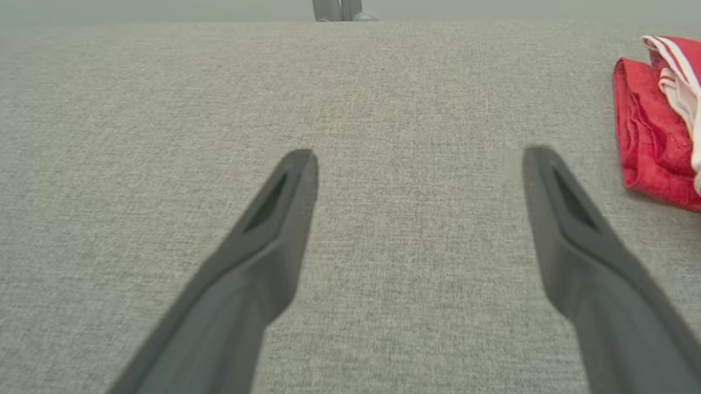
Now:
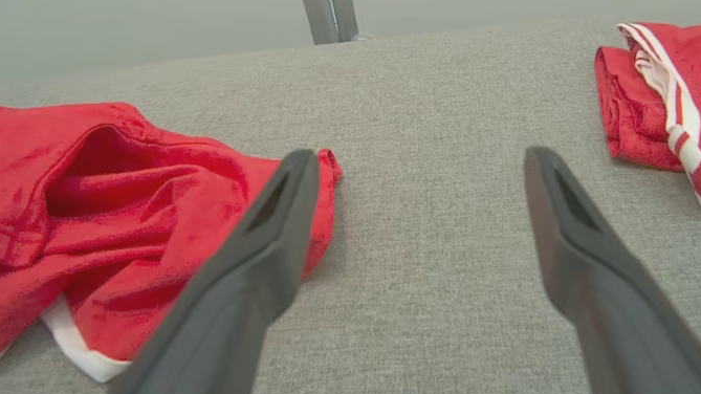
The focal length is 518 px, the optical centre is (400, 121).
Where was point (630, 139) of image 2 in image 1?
[648, 170]
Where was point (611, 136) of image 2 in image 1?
[627, 163]
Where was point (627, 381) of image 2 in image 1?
on the gripper
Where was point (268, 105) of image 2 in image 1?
[254, 86]
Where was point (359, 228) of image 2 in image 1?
[338, 242]
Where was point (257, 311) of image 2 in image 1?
on the gripper
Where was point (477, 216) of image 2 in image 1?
[471, 241]
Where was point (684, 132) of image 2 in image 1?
out of view
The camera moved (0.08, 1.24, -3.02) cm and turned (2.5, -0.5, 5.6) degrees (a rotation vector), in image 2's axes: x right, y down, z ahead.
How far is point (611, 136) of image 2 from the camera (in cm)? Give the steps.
Same point in image 1: (627, 163)
Lens distortion: small
With the camera's turn undone = (627, 163) rotated by (-2.5, 0.5, -5.6) degrees = (637, 163)
Shift in y = 163 − 136 = 27 px
Pixels from centre = 163 − 121 = 42 px
Depth = (focal length × move down − pixels from centre × move ahead) / shift = (518 × 1.24 − 42 × (-3.02)) / 27 = (642.32 − (-126.84)) / 27 = 769.16 / 27 = 28.5 cm
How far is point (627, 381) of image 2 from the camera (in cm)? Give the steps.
Same point in image 1: it moves with the camera, so can't triangulate
Estimated depth ≈ 6.3 cm
